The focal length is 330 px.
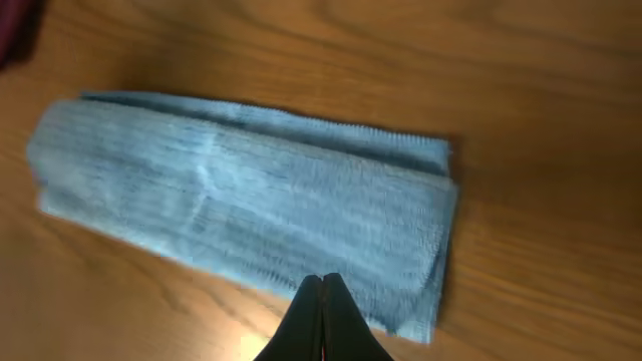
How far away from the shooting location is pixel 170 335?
22.8 cm

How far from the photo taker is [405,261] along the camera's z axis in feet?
0.576

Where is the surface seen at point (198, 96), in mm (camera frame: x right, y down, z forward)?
(-94, -64, 254)

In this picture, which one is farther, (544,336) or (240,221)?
(240,221)

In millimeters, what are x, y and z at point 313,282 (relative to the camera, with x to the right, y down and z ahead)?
(-1, 28, 88)

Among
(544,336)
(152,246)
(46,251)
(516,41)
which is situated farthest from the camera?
(46,251)

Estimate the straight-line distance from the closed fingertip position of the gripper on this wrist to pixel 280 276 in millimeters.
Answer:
109

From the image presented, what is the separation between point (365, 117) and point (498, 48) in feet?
0.293

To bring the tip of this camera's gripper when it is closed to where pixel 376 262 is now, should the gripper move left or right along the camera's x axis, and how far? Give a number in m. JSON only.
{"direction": "right", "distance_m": 0.033}

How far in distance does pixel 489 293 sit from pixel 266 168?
0.476 feet

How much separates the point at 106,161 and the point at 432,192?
0.743 feet

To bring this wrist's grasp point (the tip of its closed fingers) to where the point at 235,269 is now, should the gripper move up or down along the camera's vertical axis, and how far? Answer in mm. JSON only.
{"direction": "down", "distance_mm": 23}

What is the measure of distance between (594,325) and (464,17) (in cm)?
18.7

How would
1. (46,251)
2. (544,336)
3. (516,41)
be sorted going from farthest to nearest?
(46,251), (516,41), (544,336)

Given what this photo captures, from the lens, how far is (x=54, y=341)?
25.6 centimetres

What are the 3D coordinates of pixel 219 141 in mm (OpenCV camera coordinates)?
(-65, -24, 214)

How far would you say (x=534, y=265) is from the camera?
173 mm

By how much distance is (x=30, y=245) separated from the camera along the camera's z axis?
0.917ft

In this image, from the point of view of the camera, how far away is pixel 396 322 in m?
0.179

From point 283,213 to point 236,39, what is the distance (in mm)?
146

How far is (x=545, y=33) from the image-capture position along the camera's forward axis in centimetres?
19.0

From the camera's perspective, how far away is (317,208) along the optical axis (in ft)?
0.625

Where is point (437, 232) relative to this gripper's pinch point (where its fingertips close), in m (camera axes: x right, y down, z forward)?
(0.063, -0.007, 0.076)

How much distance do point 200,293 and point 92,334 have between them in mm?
100

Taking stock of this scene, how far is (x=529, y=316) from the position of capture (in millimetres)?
170

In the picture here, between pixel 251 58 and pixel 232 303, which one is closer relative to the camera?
pixel 232 303
